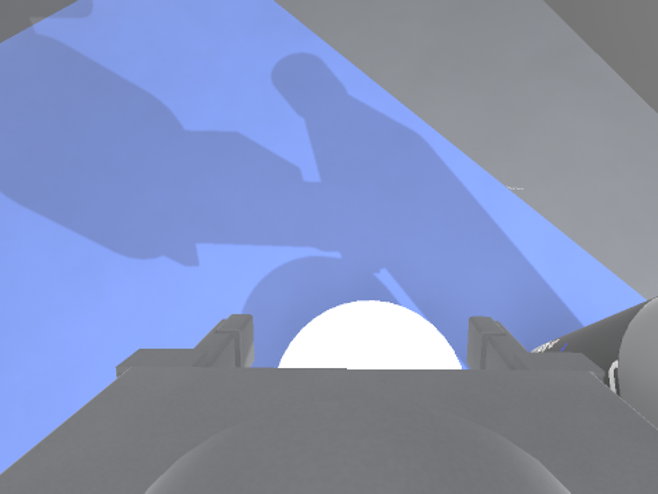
1. How far away from the viewer does the spot at pixel (x=85, y=42) sit, in m? Number only.
0.325
2. What distance is there between the spot at pixel (x=127, y=169) and the spot at pixel (x=427, y=141), in m? Number only.
0.195
3. Please estimate how far the spot at pixel (x=313, y=264) lies from the spot at pixel (x=85, y=42). (Unit: m) Number only.
0.257
4. The spot at pixel (x=625, y=42) to the spot at pixel (x=465, y=294), how far, in m? Number only.
0.530
5. In this picture, how far from the camera is the spot at pixel (x=427, y=141), in m? Number only.
0.259
